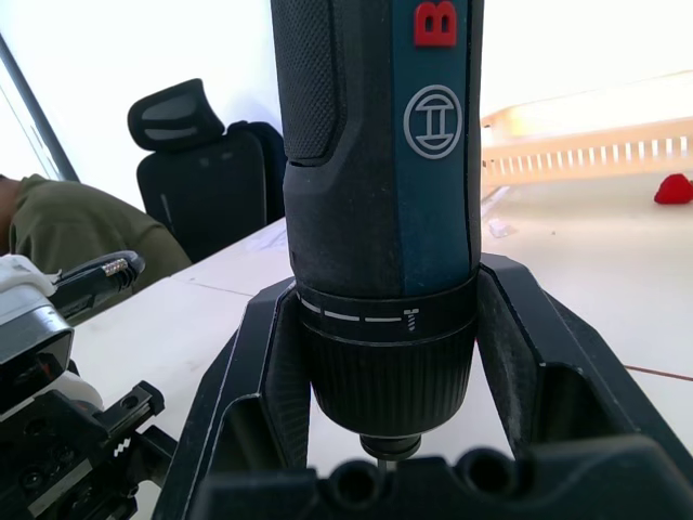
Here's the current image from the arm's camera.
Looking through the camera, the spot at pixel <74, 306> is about 14.1 centimeters away.
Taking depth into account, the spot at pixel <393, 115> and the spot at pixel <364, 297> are 3.0 centimeters apart.
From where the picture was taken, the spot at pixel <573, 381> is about 6.0 centimeters away.
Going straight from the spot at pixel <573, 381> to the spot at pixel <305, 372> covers 5.0 centimeters.
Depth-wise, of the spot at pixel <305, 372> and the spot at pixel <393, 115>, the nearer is the spot at pixel <393, 115>.
